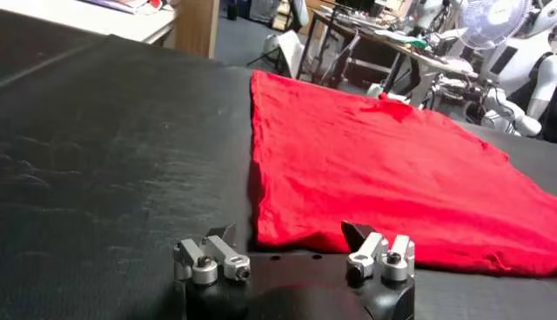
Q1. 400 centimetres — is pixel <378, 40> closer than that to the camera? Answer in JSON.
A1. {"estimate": true}

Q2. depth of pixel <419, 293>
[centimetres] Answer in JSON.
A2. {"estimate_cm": 23.4}

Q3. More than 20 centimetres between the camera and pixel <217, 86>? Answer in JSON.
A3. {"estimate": true}

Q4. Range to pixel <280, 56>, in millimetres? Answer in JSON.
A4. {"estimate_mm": 3324}

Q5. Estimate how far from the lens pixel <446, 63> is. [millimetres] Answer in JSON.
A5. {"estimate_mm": 1539}

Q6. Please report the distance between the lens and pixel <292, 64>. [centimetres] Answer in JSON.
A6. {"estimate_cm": 312.8}

